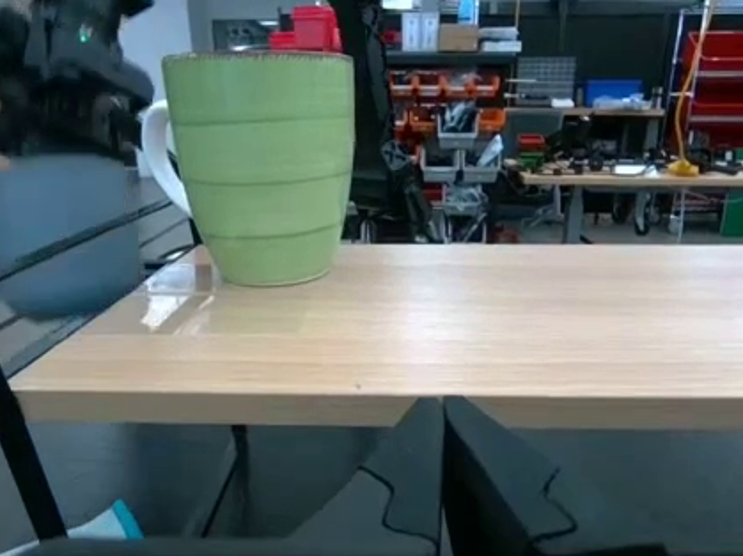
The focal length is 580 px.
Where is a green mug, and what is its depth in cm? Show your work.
Location: (256, 108)
Endpoints: (248, 54), (248, 284)
Size in the image = 284 - 54 = 230 px
True size: about 10.6 cm
Depth = focal length * true size / size in the image = 580 * 10.6 / 230 = 26.7 cm
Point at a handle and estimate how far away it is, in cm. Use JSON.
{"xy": [156, 153], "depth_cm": 31.1}
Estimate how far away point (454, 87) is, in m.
2.301
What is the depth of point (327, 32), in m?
2.312
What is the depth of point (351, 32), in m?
0.638
